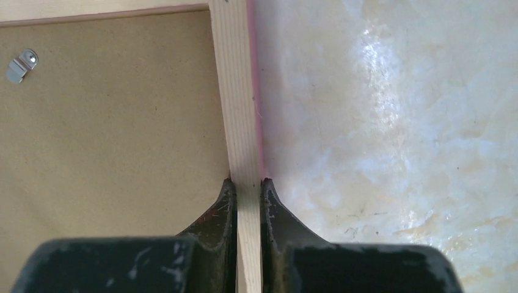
[request] In order to align with the small metal clip, should the arm translate left or right?
[reply] left
[request] What is the forward (approach-axis) distance from the jaw tips to the small metal clip?
[reply] Something like 47mm.
